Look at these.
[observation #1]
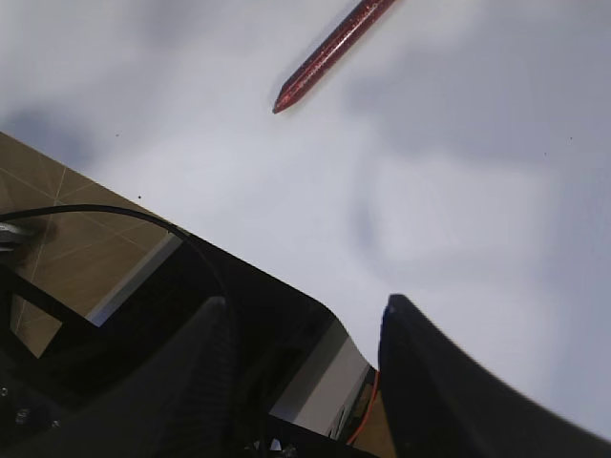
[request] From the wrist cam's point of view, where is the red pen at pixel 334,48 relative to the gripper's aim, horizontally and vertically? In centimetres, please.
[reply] Right by 2.3 centimeters and up by 4.5 centimeters.
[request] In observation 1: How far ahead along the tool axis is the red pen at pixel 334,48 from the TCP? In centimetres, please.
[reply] ~20.2 centimeters.
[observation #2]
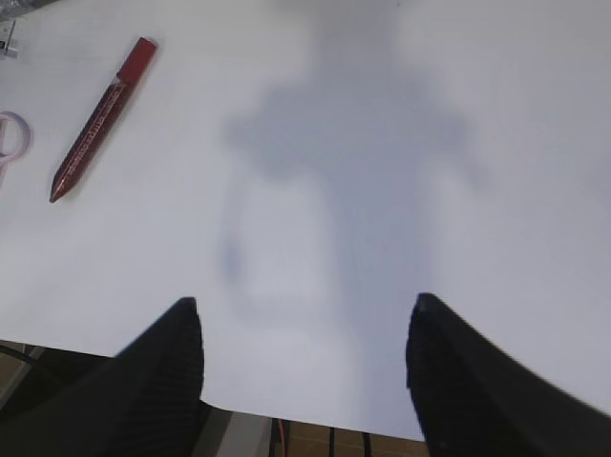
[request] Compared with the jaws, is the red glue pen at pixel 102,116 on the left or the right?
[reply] Left.
